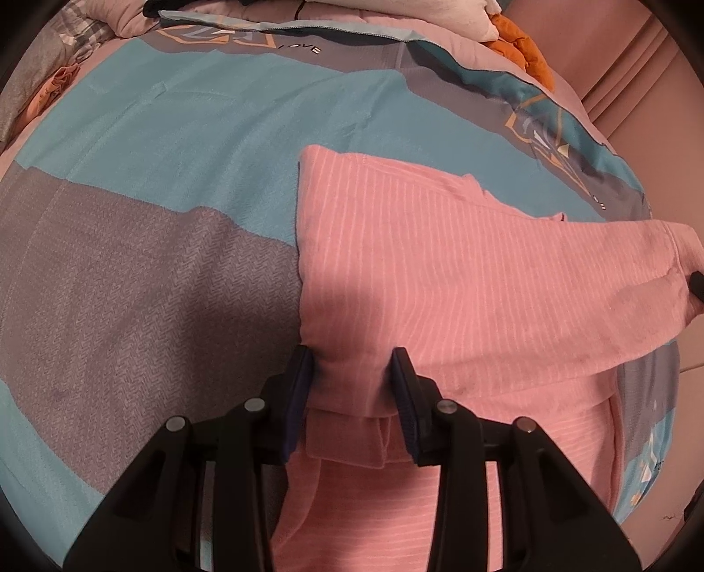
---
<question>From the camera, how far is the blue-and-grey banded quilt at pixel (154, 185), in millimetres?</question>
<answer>It's roughly 133 millimetres from the lens.</answer>
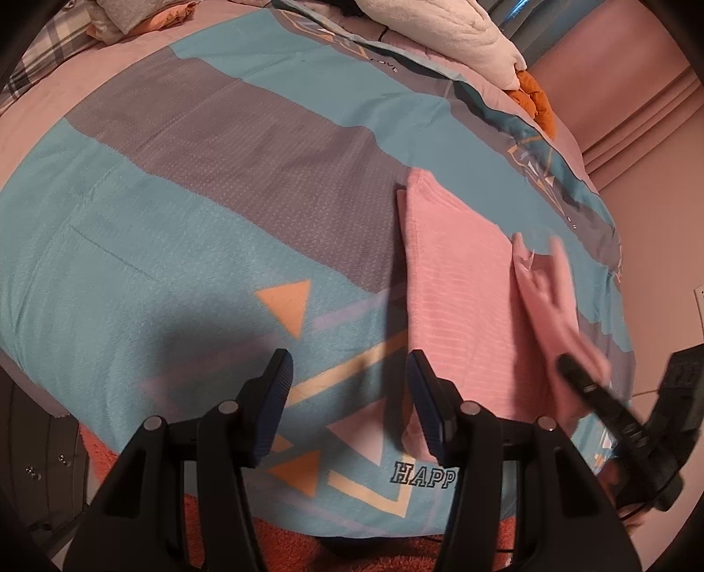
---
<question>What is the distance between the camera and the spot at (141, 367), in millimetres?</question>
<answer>113 millimetres from the camera.</answer>
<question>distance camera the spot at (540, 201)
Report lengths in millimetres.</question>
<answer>About 444 millimetres from the camera.</answer>
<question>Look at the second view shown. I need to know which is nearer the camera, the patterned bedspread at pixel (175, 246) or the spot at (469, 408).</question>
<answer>The spot at (469, 408), I think.</answer>
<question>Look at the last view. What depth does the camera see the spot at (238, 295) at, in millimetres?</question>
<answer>Somewhere near 151 millimetres.</answer>
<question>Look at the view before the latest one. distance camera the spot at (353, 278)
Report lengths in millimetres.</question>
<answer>Approximately 132 millimetres.</answer>
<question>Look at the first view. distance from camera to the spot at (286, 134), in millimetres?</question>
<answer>The depth is 167 millimetres.</answer>
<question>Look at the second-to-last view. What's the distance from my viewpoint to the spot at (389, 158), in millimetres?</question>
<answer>About 188 millimetres from the camera.</answer>
